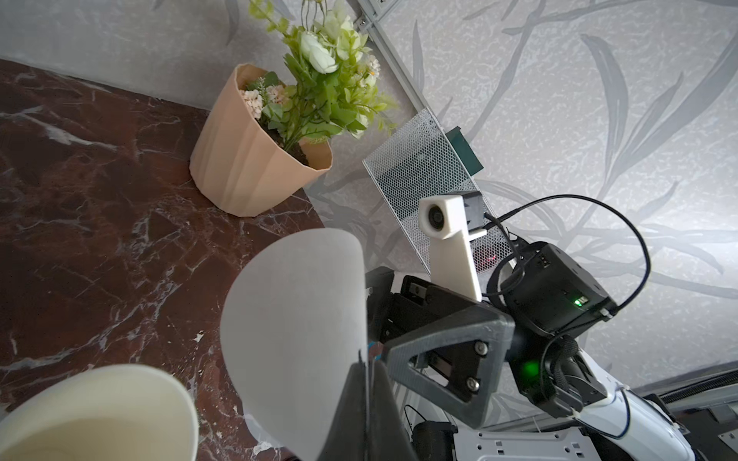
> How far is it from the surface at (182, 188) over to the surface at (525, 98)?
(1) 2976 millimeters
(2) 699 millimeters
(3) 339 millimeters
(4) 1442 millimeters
2
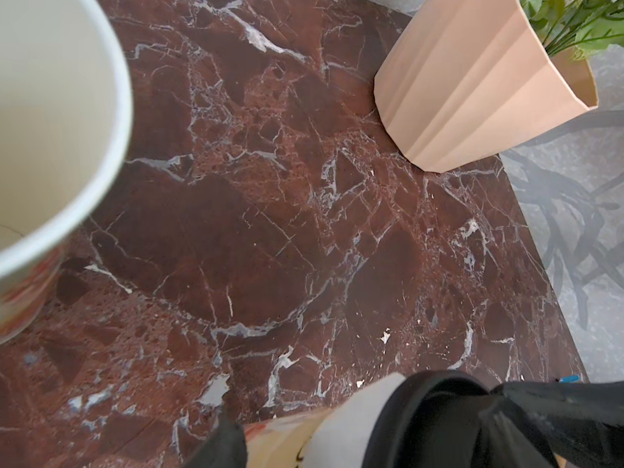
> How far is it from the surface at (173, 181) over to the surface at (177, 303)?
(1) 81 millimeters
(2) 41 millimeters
1
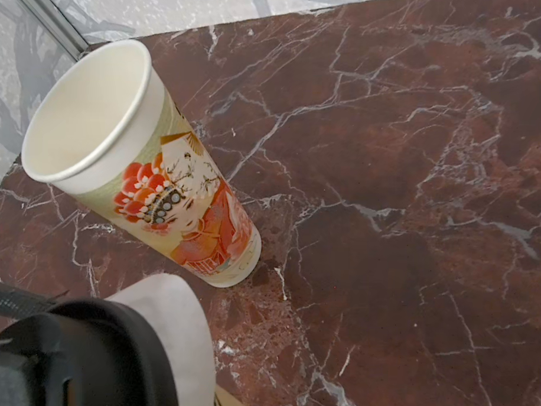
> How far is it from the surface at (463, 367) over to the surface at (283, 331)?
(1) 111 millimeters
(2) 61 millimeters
1
